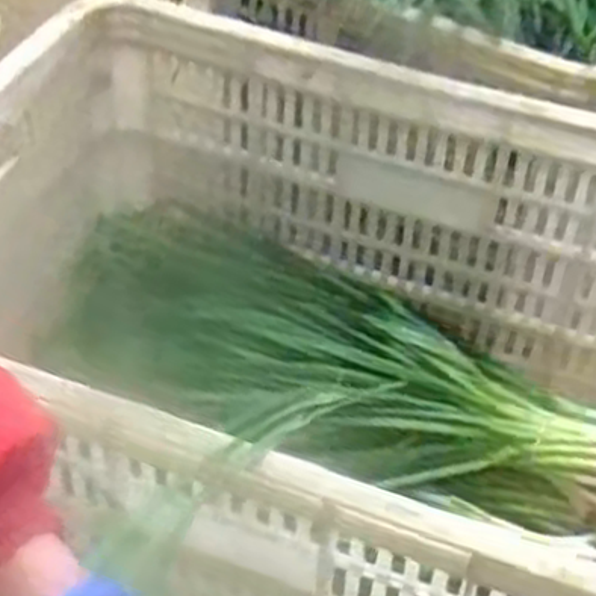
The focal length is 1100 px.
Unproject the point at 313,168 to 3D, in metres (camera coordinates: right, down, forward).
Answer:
(0.015, -0.116, 1.002)

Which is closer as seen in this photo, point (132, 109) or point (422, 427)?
point (422, 427)

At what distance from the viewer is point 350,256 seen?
105.1 cm

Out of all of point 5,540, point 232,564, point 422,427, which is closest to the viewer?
point 5,540

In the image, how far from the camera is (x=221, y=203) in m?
1.059

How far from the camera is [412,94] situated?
88.9 cm

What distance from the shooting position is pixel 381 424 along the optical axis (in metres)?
0.914

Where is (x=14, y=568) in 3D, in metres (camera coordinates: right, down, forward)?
(-0.082, 0.078, 0.318)

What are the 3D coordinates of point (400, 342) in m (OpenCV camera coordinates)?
(0.088, 0.038, 0.945)

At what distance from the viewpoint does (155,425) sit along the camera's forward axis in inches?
24.24

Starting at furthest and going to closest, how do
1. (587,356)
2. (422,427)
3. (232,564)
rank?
1. (587,356)
2. (422,427)
3. (232,564)

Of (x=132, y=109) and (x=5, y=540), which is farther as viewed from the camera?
(x=132, y=109)

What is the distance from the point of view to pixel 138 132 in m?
1.035

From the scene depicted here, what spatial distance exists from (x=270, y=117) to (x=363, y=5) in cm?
13.6

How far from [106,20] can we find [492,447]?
49.1cm

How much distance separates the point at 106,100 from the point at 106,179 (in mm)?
78

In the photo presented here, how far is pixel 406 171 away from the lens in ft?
3.118

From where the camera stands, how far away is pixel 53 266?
42.07 inches

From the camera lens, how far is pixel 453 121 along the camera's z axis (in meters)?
0.899

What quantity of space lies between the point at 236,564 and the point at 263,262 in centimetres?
40.2

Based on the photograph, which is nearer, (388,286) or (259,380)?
(259,380)

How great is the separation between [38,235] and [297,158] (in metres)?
0.266

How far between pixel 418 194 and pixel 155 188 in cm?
26.0
